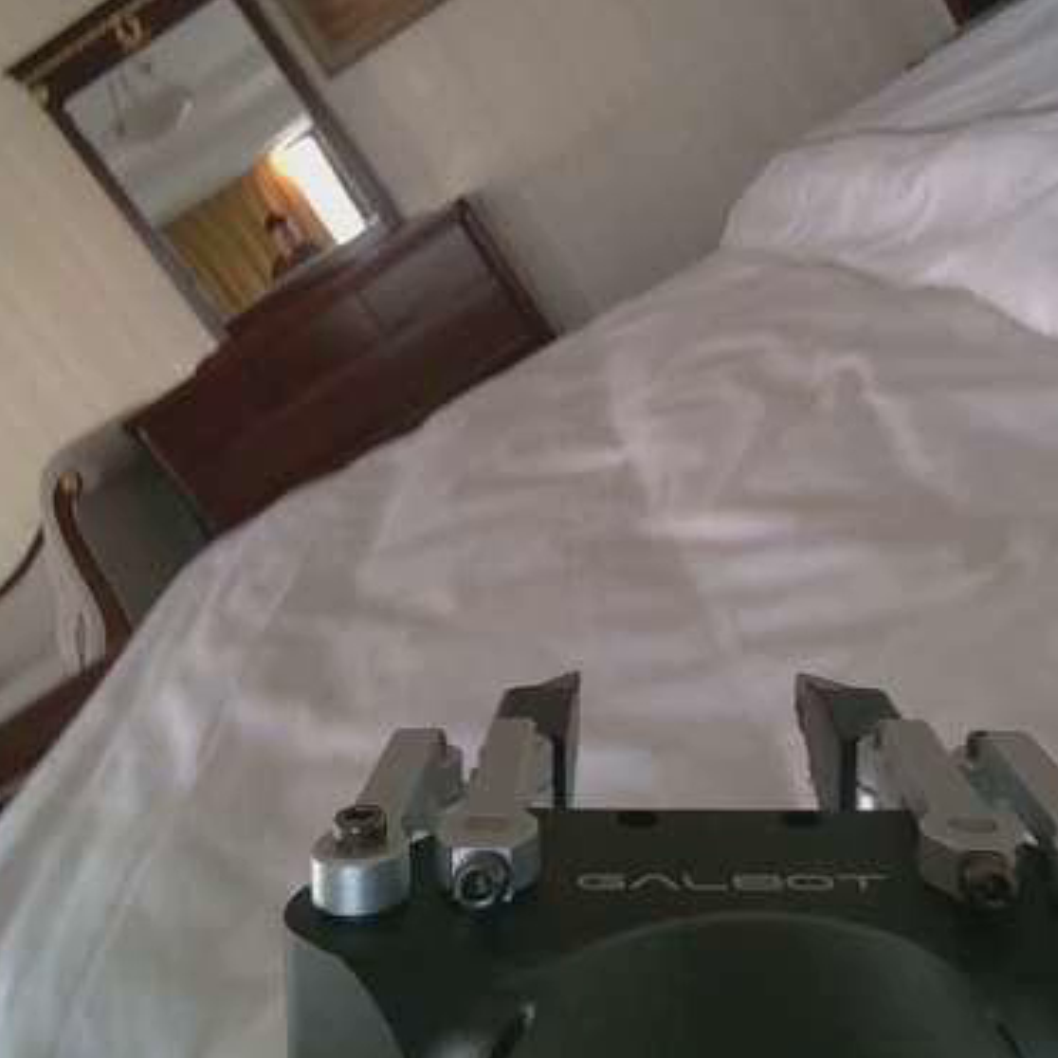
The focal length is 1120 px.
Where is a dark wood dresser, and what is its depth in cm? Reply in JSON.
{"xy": [413, 314], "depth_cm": 313.0}
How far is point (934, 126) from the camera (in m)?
1.007
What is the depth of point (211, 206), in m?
3.408
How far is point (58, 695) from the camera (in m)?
1.747
